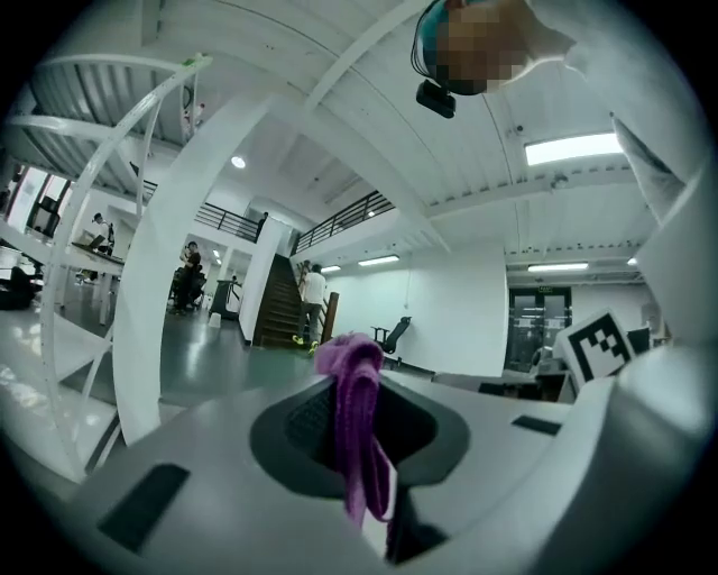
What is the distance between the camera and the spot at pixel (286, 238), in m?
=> ~7.62 metres
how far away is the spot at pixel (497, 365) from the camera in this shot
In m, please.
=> ~2.07 metres
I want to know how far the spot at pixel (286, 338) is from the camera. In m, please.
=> ~2.99 metres
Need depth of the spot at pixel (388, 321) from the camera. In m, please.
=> ~3.78 metres
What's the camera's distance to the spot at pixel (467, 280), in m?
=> ~2.77 metres
